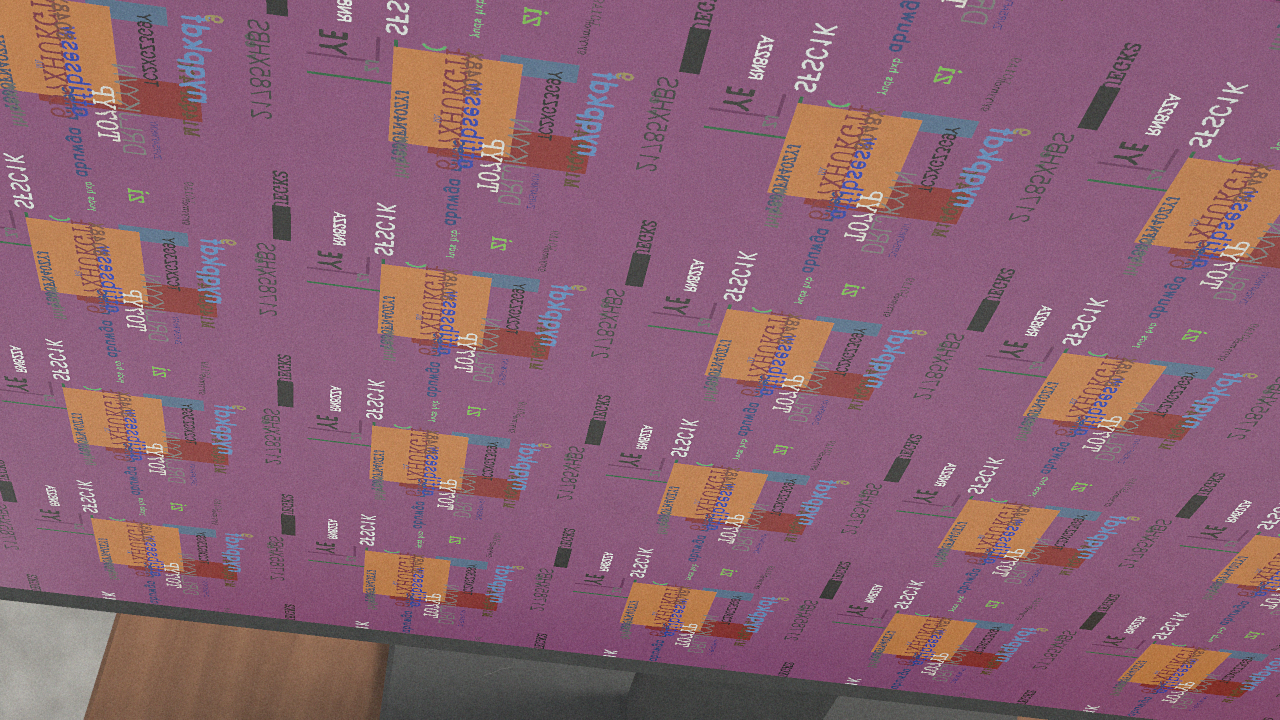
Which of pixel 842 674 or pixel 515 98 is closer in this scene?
pixel 515 98

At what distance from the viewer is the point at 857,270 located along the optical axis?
0.400 metres

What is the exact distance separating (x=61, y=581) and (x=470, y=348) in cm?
18.5

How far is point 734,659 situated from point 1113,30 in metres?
0.284

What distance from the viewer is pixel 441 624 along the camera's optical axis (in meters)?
0.569

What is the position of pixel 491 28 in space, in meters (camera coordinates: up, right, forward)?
(0.055, -0.025, 0.343)

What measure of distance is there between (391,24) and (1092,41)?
0.116 metres

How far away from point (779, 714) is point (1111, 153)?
1.041 feet

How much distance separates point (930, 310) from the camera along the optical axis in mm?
411

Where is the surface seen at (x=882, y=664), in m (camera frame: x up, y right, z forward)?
(-0.085, 0.068, 0.573)

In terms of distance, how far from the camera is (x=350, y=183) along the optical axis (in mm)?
386

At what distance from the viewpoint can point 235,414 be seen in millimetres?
469

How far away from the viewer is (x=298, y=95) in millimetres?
363

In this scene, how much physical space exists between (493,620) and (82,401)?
5.64 inches

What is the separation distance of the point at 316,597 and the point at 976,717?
265mm

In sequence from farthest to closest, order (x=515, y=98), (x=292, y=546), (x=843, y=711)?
(x=843, y=711)
(x=292, y=546)
(x=515, y=98)

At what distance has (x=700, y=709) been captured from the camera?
2.104ft

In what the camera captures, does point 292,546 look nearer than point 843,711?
Yes

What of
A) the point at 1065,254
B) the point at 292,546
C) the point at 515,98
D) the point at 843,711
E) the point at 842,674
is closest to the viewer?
the point at 515,98

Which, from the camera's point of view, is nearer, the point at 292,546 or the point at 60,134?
the point at 60,134

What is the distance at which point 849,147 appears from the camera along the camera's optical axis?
1.198ft

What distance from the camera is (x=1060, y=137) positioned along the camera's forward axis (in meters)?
0.359

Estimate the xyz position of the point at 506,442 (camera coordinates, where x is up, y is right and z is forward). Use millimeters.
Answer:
(-19, -31, 472)
